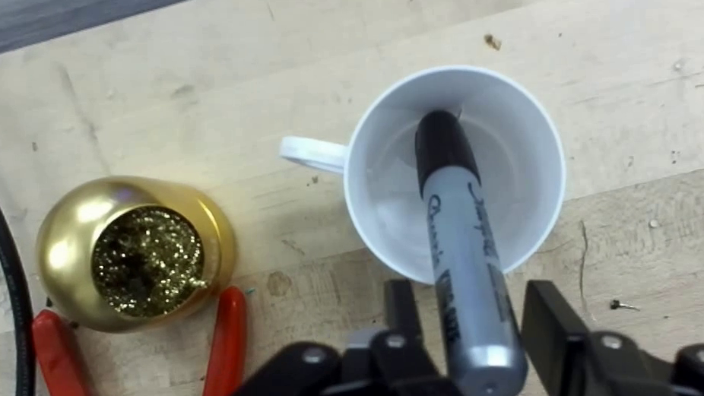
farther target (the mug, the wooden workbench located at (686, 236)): the wooden workbench
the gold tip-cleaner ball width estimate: 82 mm
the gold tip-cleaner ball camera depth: 222 mm
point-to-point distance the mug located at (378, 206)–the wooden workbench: 153 mm
